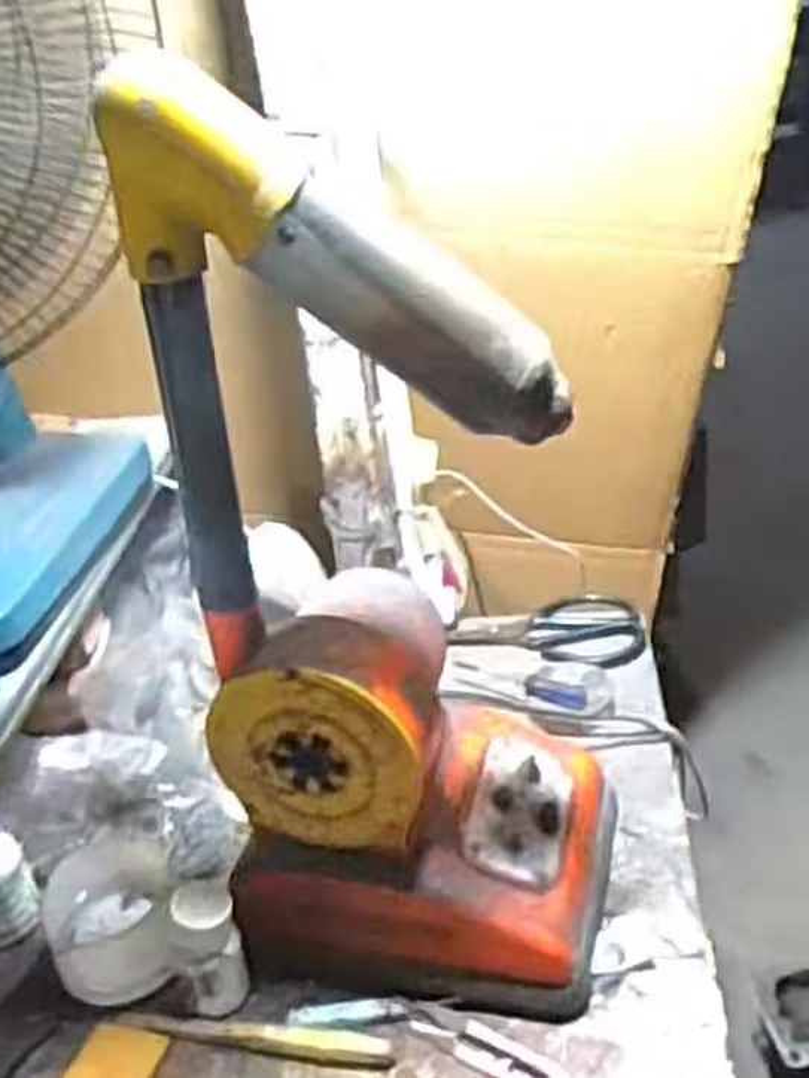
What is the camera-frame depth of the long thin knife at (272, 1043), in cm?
63.4
